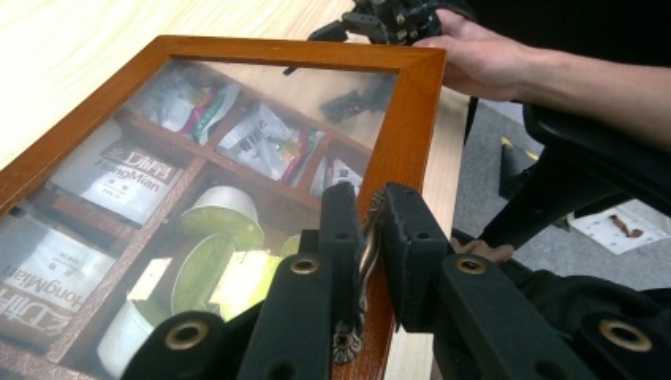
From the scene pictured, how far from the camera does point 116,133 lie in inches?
8.16

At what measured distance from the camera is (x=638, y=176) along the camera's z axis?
1.154 ft

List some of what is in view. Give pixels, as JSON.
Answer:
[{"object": "small brass latch", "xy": [364, 265]}]

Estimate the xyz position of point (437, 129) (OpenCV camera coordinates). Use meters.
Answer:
(0.116, -0.070, 0.393)

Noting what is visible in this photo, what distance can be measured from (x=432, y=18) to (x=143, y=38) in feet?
0.838

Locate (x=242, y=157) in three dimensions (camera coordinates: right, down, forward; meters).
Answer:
(-0.053, -0.019, 0.195)

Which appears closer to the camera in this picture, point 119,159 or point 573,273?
point 119,159

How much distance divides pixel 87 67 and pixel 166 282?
0.221m

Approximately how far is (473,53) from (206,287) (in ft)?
0.976

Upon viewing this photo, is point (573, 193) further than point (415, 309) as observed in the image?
Yes

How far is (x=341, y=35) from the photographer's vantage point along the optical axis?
0.352m

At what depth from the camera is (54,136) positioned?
0.199m

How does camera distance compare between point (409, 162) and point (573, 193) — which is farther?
point (573, 193)

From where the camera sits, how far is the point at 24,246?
6.52 inches

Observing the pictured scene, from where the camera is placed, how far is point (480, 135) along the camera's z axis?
161.7 cm

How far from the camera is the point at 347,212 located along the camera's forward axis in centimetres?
9.2

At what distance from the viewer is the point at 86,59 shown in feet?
0.904

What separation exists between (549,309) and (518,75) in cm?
22.1
